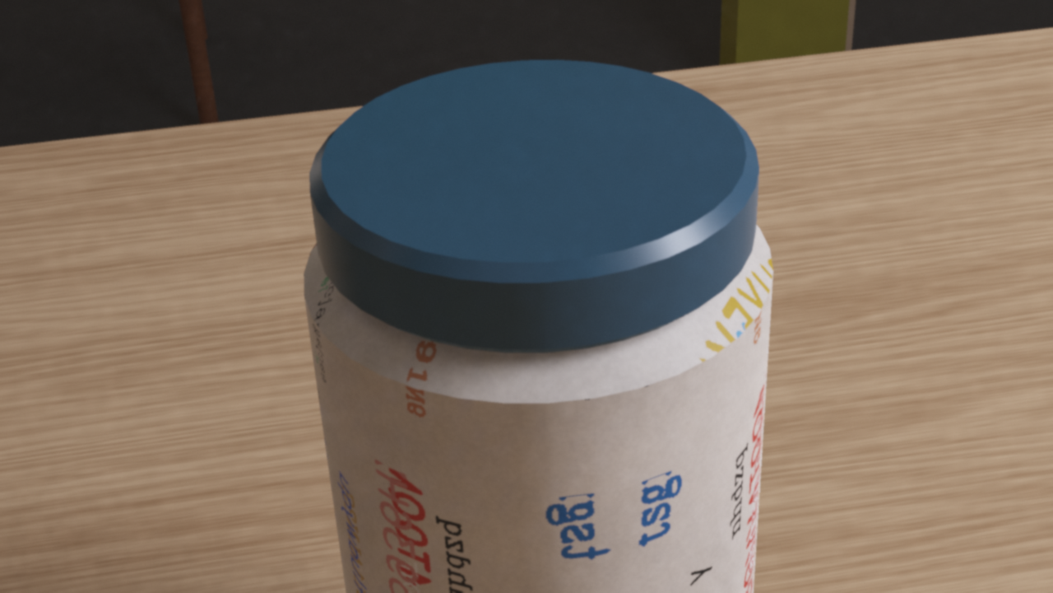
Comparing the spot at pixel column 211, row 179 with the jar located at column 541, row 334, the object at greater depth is the spot at pixel column 211, row 179.
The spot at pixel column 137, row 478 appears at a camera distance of 39.2 centimetres.
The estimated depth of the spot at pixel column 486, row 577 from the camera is 23.1 centimetres.
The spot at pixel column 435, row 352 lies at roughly 21.6 centimetres from the camera.
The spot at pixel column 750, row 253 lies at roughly 22.8 centimetres from the camera.
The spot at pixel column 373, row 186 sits 22.4 centimetres from the camera.
